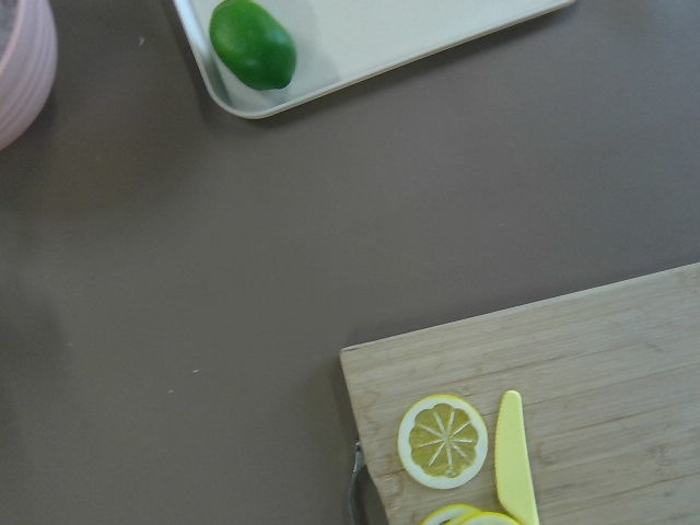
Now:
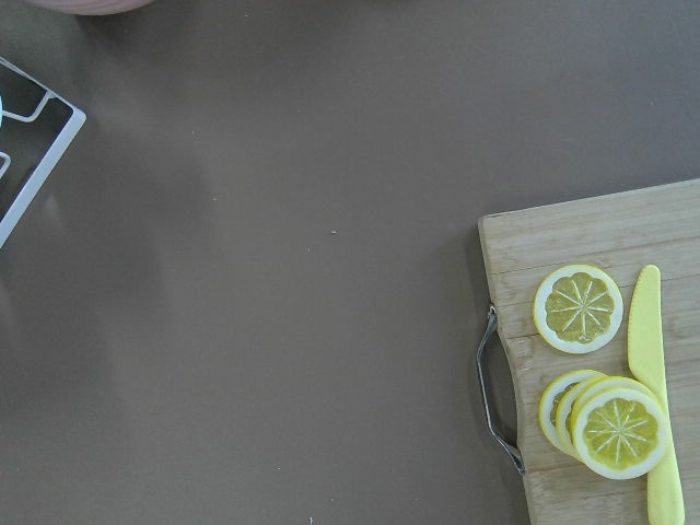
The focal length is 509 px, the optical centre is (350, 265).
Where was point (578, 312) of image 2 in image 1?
[442, 445]
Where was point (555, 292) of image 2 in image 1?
[417, 425]
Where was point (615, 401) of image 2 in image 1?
out of view
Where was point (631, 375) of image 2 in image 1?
[501, 508]
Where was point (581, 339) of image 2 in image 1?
[448, 473]
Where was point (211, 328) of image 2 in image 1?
[67, 485]
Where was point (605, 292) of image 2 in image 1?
[468, 422]
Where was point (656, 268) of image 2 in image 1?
[517, 393]
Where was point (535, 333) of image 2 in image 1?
[402, 469]
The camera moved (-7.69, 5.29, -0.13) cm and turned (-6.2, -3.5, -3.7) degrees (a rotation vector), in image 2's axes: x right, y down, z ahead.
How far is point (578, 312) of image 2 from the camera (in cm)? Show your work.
Match in image 1: (442, 445)
Lens distortion: small
Without the rotation = (442, 445) rotated by (6.2, 3.5, 3.7) degrees = (461, 393)
Disparity in x = 461 − 578 = -117 px
Pixels from centre = 461 − 350 = 111 px
Depth = (focal length × move right − pixels from centre × move ahead) ÷ disparity = (509 × (-7.69) − 111 × (-0.13)) ÷ (-117) = (-3914.21 − (-14.43)) ÷ (-117) = -3899.78 ÷ (-117) = 33.3 cm
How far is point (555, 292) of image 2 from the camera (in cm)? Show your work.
Match in image 1: (417, 425)
Lens distortion: small
Without the rotation = (417, 425) rotated by (6.2, 3.5, 3.7) degrees = (438, 372)
Disparity in x = 438 − 555 = -117 px
Pixels from centre = 438 − 350 = 88 px
Depth = (focal length × move right − pixels from centre × move ahead) ÷ disparity = (509 × (-7.69) − 88 × (-0.13)) ÷ (-117) = (-3914.21 − (-11.44)) ÷ (-117) = -3902.77 ÷ (-117) = 33.4 cm
